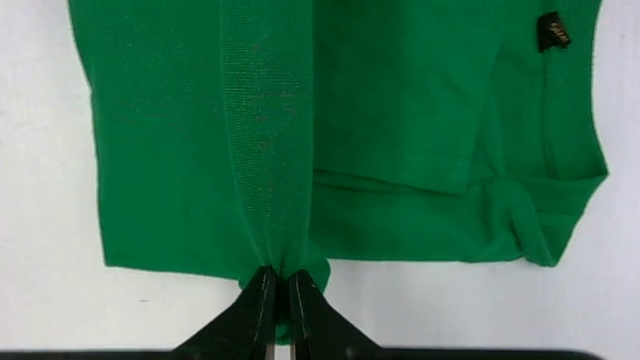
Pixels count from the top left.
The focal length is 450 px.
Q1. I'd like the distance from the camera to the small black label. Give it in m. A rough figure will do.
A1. roughly 0.22 metres

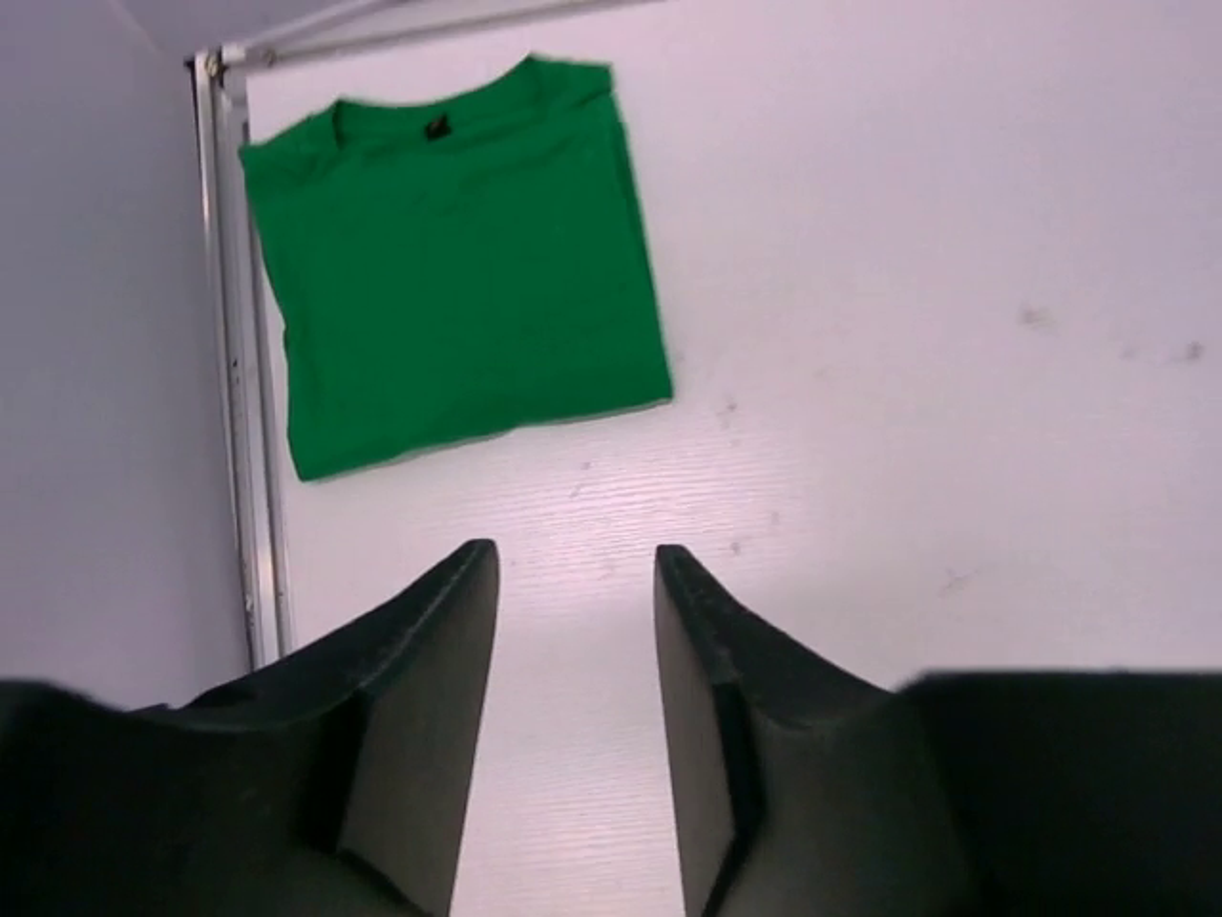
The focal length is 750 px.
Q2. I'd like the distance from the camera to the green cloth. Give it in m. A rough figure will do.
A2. roughly 0.47 metres

